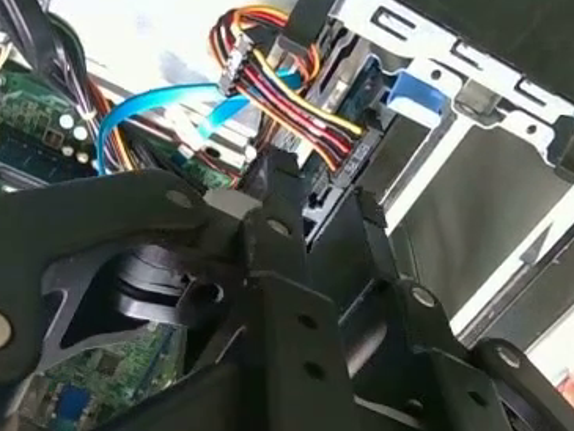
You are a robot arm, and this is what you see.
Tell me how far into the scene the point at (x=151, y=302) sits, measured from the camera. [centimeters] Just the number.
10
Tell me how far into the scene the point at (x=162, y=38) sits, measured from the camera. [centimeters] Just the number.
35
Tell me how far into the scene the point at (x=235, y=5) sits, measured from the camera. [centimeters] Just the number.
34
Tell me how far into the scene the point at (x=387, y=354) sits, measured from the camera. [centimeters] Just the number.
11
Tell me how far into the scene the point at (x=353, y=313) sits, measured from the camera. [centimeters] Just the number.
13
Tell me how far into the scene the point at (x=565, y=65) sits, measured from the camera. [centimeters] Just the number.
17
